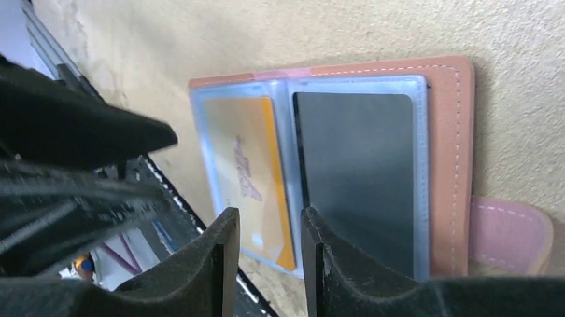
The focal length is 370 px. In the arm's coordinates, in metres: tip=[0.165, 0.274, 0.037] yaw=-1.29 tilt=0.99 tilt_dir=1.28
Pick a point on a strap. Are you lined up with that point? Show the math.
Strap: at (510, 232)
Spot straight below the gripper: (300, 200)
Error right in the picture: about 0.076 m
Error up in the picture: about 0.018 m, after correcting for the viewing angle (in raw pixels, the point is below the landing spot)
Picture right, in the arm's axes = (cos(yaw), sin(yaw)) = (cos(-1.29), sin(-1.29)) = (0.277, -0.961)
Picture up, in the arm's axes = (-sin(yaw), cos(yaw)) = (0.961, 0.277)
Move = error right * picture right + error up * picture up = 0.076 * (0.277, -0.961) + 0.018 * (0.961, 0.277) = (0.038, -0.068) m
New position = tip + move = (0.165, 0.274) + (0.038, -0.068) = (0.203, 0.206) m
Length of the move = sqrt(0.038^2 + (-0.068)^2) = 0.078 m
Lined up (within 0.02 m)? 0.078 >= 0.02, so no
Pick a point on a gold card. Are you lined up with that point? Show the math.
Gold card: at (240, 123)
Spot straight below the gripper: (300, 200)
Error right in the picture: about -0.040 m
Error up in the picture: about 0.026 m
Picture right, in the arm's axes = (cos(yaw), sin(yaw)) = (cos(-1.29), sin(-1.29)) = (0.277, -0.961)
Picture up, in the arm's axes = (-sin(yaw), cos(yaw)) = (0.961, 0.277)
Move = error right * picture right + error up * picture up = -0.040 * (0.277, -0.961) + 0.026 * (0.961, 0.277) = (0.014, 0.046) m
New position = tip + move = (0.165, 0.274) + (0.014, 0.046) = (0.179, 0.320) m
Length of the move = sqrt(0.014^2 + 0.046^2) = 0.048 m
Lined up (within 0.02 m)? 0.048 >= 0.02, so no
